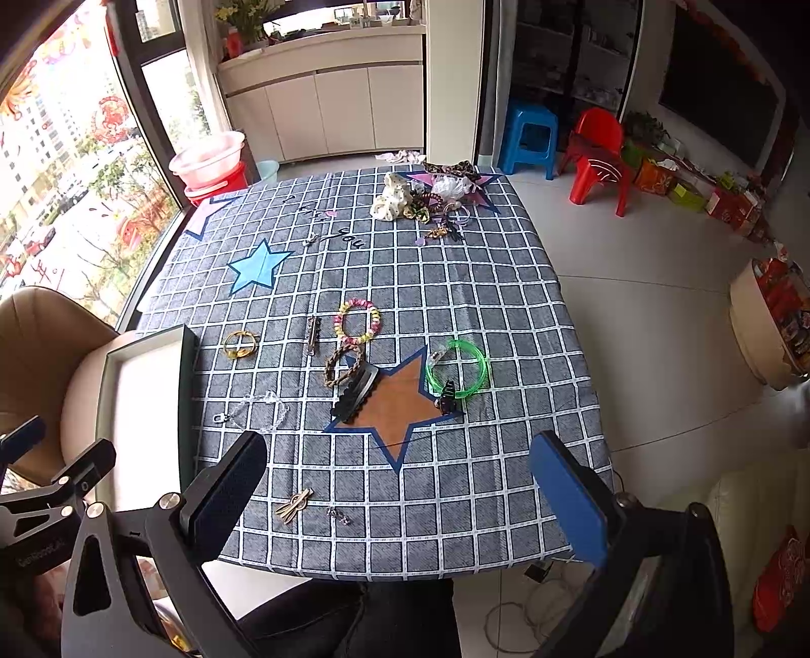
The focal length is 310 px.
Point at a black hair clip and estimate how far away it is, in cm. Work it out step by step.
Location: (364, 380)
Edges: (338, 420), (373, 365)
Size in pixels = sqrt((373 - 338)**2 + (420 - 365)**2) = 65 px
Real size ~ 8.1 cm
Distance from the camera = focal length * real size / size in pixels = 310 * 8.1 / 65 = 38.6 cm
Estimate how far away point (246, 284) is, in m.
0.483
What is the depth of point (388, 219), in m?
0.535
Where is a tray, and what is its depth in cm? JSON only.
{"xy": [145, 396], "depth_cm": 38.0}
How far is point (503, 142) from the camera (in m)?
1.431
